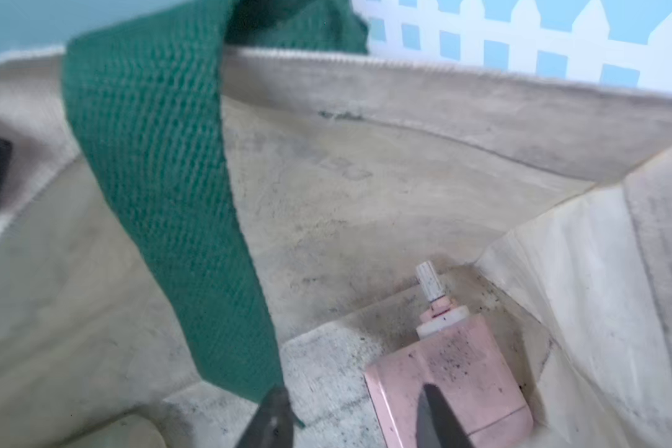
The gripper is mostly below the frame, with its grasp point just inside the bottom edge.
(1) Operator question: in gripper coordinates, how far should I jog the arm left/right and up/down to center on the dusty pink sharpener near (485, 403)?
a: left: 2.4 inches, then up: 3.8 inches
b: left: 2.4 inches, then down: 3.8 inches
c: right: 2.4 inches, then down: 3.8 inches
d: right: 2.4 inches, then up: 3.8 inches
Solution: c
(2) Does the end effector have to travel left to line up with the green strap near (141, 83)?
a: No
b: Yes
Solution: b
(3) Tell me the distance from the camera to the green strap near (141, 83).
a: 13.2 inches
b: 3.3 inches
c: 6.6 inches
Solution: b
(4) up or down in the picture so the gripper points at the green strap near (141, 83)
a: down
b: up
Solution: b
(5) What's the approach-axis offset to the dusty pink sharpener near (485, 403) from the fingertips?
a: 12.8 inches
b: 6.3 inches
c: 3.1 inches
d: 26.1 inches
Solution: c
